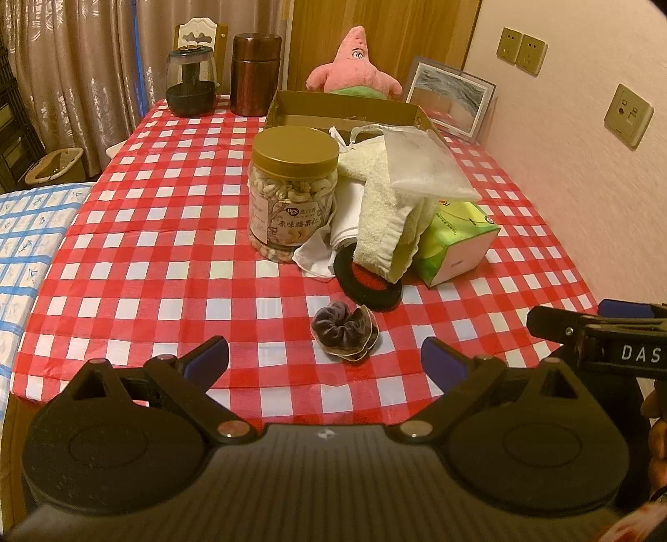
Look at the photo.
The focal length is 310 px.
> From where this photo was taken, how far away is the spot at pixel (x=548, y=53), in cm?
Roughly 40.5cm.
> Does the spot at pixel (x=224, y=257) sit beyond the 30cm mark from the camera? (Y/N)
Y.
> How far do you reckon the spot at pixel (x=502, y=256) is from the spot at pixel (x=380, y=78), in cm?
Roughly 49.6cm.
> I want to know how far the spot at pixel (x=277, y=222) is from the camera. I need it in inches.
Roughly 12.9in.
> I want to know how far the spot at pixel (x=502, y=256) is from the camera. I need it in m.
Roughly 0.421m.
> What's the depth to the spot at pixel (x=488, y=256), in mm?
Roughly 417mm.
